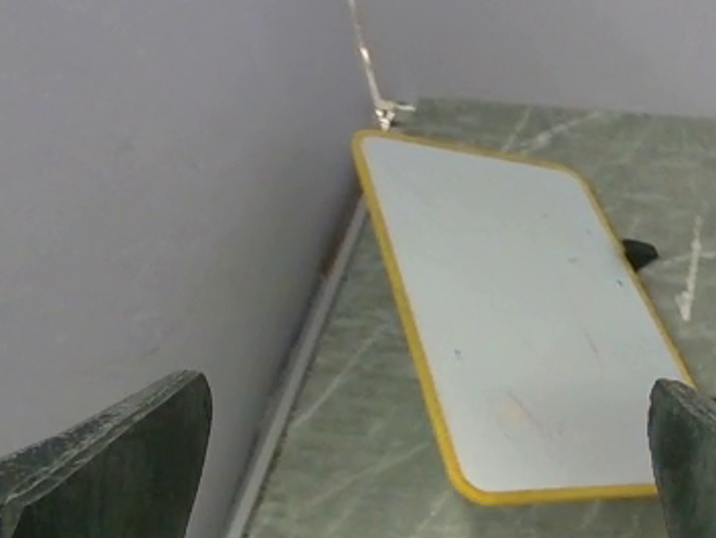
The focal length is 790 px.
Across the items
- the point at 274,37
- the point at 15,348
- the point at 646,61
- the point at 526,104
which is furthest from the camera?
the point at 526,104

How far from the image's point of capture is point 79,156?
41.4 cm

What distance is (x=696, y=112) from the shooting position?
70.4 centimetres

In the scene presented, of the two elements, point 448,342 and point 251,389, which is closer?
point 448,342

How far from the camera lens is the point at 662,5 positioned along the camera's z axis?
0.631 m

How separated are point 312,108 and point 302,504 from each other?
316mm

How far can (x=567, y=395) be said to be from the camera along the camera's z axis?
47.5cm

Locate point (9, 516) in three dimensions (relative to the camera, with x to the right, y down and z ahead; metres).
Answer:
(-0.038, 0.027, 0.089)

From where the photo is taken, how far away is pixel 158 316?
493mm

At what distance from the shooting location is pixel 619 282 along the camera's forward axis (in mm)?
577

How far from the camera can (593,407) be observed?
18.66 inches

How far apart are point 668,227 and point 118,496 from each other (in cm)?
60.2

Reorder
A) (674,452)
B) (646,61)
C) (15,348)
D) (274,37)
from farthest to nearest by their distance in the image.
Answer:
(646,61), (274,37), (15,348), (674,452)

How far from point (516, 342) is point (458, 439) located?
0.096 meters

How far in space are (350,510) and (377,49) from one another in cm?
43.4

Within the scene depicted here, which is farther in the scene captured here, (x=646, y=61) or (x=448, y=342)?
(x=646, y=61)

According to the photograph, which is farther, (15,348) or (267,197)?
(267,197)

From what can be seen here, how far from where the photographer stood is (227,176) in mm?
550

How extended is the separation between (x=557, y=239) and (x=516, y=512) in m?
0.202

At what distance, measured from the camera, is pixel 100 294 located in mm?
439

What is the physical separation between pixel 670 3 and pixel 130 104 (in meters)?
0.436

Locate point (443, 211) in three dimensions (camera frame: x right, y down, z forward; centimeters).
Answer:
(6.1, -4.0, 55.6)

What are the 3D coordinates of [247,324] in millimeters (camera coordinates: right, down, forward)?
(-81, 42, 599)
